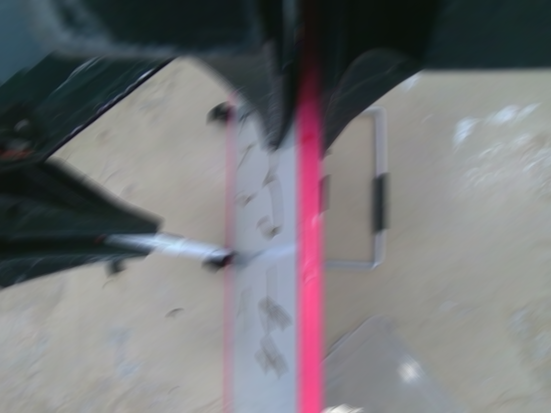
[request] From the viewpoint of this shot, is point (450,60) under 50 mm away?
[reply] Yes
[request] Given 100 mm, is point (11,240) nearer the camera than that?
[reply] No
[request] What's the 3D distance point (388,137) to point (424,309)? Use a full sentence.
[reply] distance from point (388,137) to point (424,309) is roughly 163 mm
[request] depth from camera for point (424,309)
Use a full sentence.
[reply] Along the camera's viewing axis, point (424,309) is 334 mm out.
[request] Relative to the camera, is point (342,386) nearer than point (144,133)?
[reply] Yes
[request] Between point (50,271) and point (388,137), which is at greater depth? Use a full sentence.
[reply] When point (50,271) and point (388,137) are compared by camera distance, the farther is point (388,137).
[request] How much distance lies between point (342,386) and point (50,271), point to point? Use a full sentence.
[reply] From point (342,386) to point (50,271) it is 275 mm.
